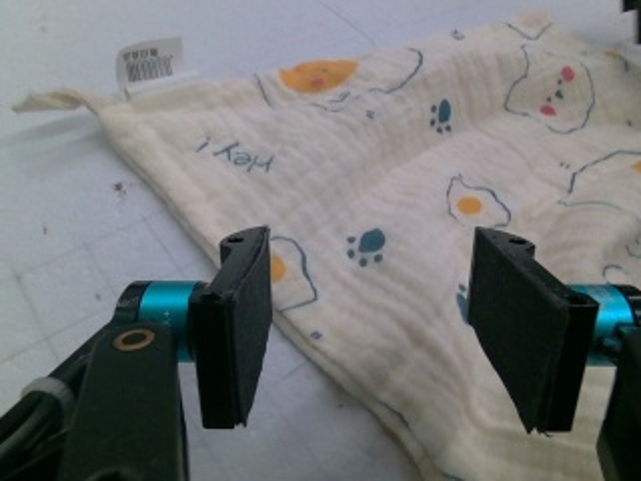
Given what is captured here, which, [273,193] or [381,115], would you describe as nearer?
[273,193]

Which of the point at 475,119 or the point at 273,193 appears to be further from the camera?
the point at 475,119

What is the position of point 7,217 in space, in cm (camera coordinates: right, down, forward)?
(-10.1, -0.7, 14.2)

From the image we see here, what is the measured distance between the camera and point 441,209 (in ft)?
0.570

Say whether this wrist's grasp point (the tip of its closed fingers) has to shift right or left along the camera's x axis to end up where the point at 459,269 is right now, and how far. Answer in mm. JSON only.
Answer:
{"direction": "right", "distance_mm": 39}

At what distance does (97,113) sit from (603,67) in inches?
10.85

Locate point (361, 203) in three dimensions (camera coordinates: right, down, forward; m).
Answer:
(0.016, -0.014, 0.169)

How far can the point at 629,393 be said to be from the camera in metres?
0.062

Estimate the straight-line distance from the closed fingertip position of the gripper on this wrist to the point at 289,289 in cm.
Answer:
3.6

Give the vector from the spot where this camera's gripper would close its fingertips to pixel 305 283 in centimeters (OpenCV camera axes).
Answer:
(-1.7, 0.7, 3.0)

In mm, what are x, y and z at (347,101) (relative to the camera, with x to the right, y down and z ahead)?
(13, -67, 208)

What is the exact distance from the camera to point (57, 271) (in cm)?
13.3

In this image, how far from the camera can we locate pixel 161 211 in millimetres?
152

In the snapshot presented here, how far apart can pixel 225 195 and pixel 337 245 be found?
4.5 cm

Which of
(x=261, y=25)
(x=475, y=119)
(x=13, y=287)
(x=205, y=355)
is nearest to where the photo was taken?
(x=205, y=355)

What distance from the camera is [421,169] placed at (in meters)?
0.186

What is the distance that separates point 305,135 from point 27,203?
0.347 feet

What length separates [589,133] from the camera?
22.4 cm

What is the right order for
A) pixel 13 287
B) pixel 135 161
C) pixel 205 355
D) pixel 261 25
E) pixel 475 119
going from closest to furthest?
1. pixel 205 355
2. pixel 13 287
3. pixel 135 161
4. pixel 475 119
5. pixel 261 25

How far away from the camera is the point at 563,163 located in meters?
0.204

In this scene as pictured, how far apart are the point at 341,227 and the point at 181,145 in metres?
0.072

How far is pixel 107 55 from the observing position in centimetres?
20.1

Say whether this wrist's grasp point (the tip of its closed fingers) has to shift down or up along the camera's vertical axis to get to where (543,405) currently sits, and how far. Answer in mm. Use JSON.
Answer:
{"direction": "down", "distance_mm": 20}

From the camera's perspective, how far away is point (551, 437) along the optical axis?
4.53 inches

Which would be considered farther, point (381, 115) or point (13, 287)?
point (381, 115)

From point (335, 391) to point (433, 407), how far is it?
29 mm

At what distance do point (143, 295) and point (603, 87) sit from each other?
274 millimetres
